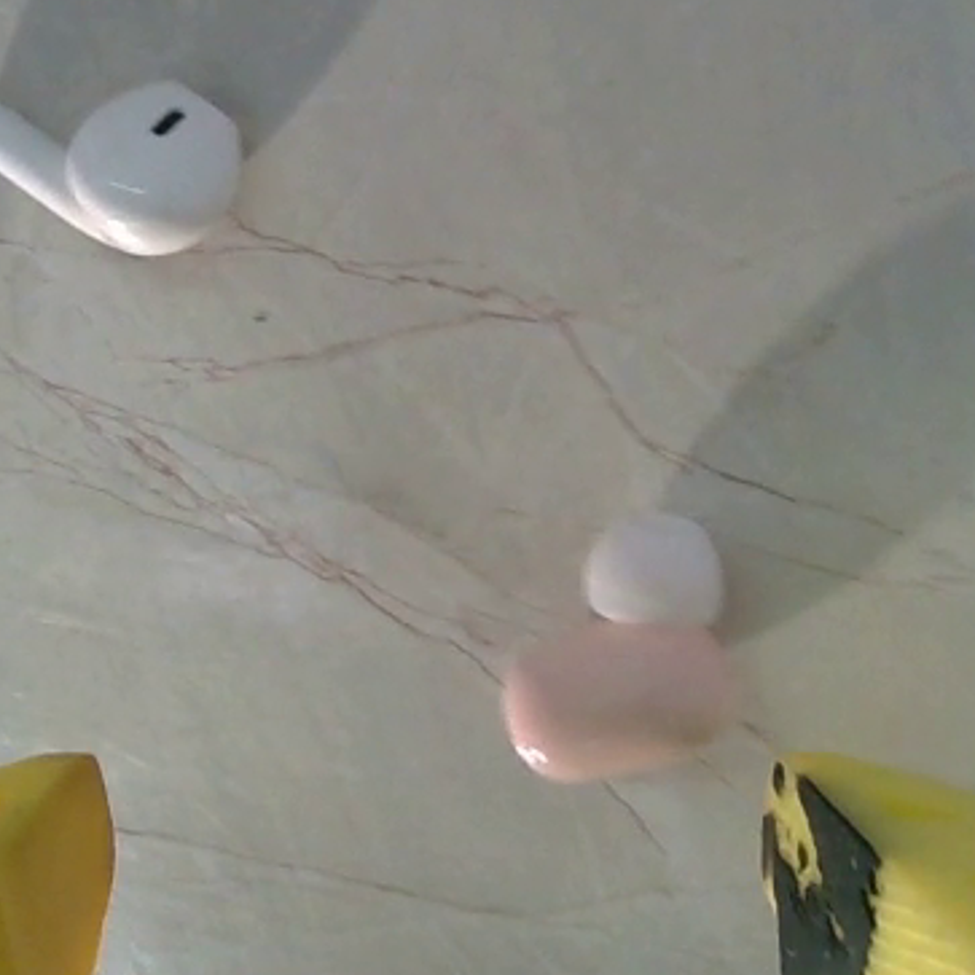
Prompt: which way does the pinkish earbud at (619, 691) move in the image to get to the white stemmed earbud at (122, 167), up or down?
Response: up

Prompt: To reach the pinkish earbud at (619, 691), does the white stemmed earbud at (122, 167) need to go left or right, judging by the image?
Response: right

Prompt: If the gripper moves 5.4 cm straight forward, do its fingertips overshoot the position level with the white stemmed earbud at (122, 167)? (Y/N)
Response: Y

